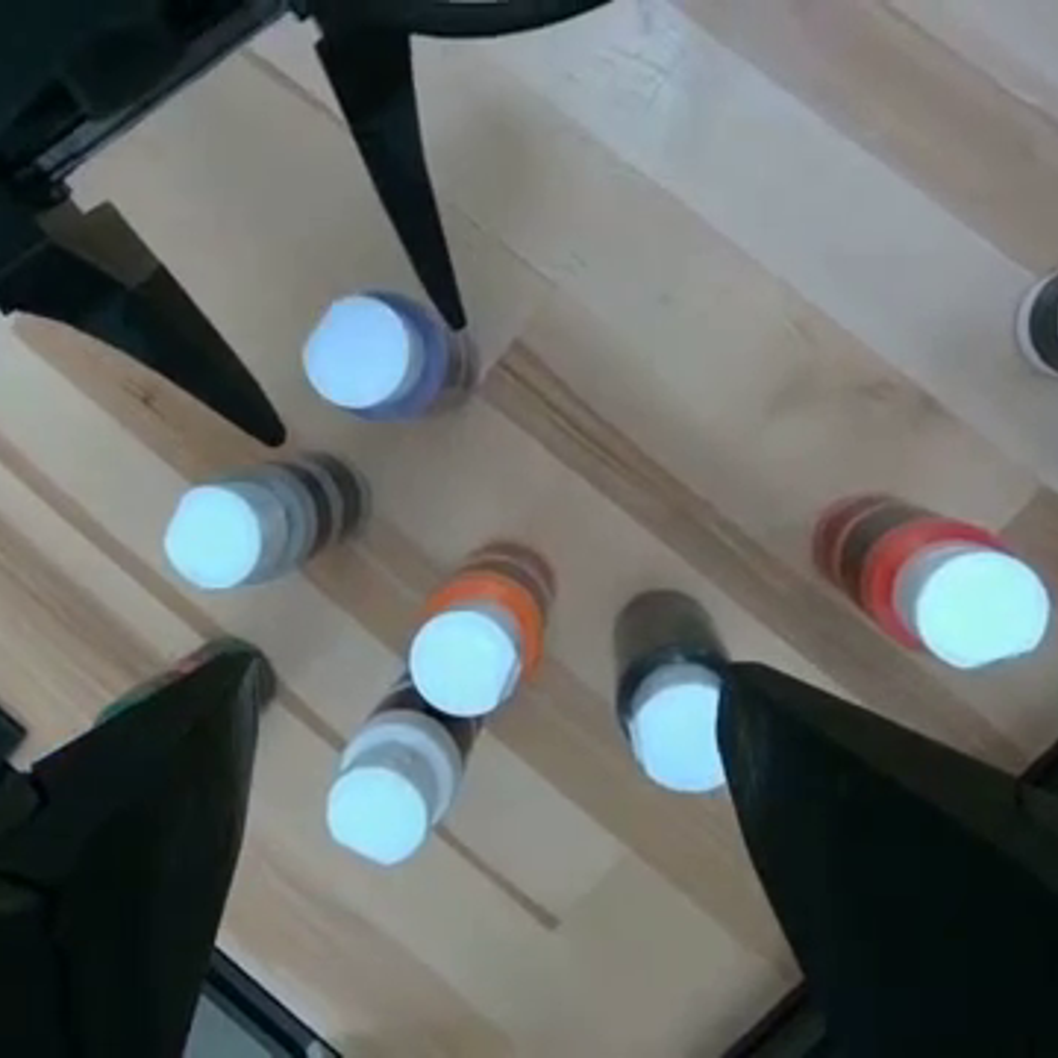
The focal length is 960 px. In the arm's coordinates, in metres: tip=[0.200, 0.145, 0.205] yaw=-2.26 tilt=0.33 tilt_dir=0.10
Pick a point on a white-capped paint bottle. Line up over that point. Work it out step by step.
White-capped paint bottle: at (257, 518)
Spot straight below the gripper: (588, 506)
Offset right in the image ≈ -0.077 m
Offset up in the image ≈ 0.005 m
Image right, in the arm's axes = (cos(yaw), sin(yaw)) = (cos(-2.26), sin(-2.26)) = (-0.636, -0.772)
Image up, in the arm's axes = (-sin(yaw), cos(yaw)) = (0.772, -0.636)
Move = offset right × image right + offset up × image up = -0.077 × (-0.636, -0.772) + 0.005 × (0.772, -0.636) = (0.053, 0.056) m
New position = tip + move = (0.200, 0.145) + (0.053, 0.056) = (0.253, 0.201) m
Length of the move = √(0.053² + 0.056²) = 0.077 m
Lined up already (within 0.02 m)? 0.077 ≥ 0.02, so no
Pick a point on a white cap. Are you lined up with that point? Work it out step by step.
White cap: at (360, 351)
Spot straight below the gripper: (588, 506)
Offset right in the image ≈ -0.050 m
Offset up in the image ≈ 0.047 m
Image right, in the arm's axes = (cos(yaw), sin(yaw)) = (cos(-2.26), sin(-2.26)) = (-0.636, -0.772)
Image up, in the arm's axes = (-sin(yaw), cos(yaw)) = (0.772, -0.636)
Move = offset right × image right + offset up × image up = -0.050 × (-0.636, -0.772) + 0.047 × (0.772, -0.636) = (0.068, 0.009) m
New position = tip + move = (0.200, 0.145) + (0.068, 0.009) = (0.268, 0.154) m
Length of the move = √(0.068² + 0.009²) = 0.069 m
Lined up (within 0.02 m)? 0.069 ≥ 0.02, so no
